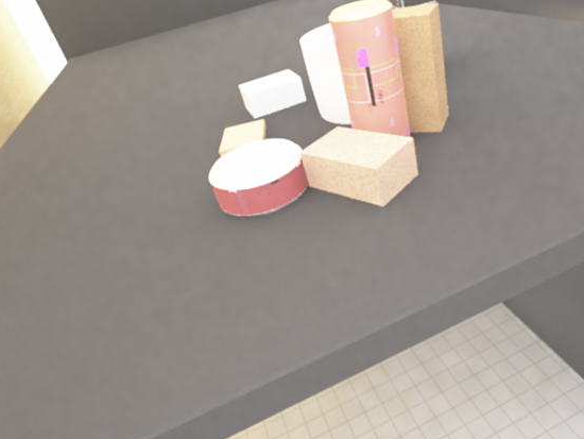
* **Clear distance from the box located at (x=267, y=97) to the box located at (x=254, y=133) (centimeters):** 3.6 centimetres
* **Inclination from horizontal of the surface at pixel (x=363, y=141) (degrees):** 0 deg
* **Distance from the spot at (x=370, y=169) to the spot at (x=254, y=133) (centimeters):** 22.3 centimetres
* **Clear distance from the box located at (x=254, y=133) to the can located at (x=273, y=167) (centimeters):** 5.9 centimetres
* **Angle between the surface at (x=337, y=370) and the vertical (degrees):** 0 deg
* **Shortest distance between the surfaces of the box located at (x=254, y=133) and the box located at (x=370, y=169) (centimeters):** 11.2 centimetres
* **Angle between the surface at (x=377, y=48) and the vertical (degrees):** 0 deg
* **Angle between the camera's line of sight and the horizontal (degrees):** 32 deg
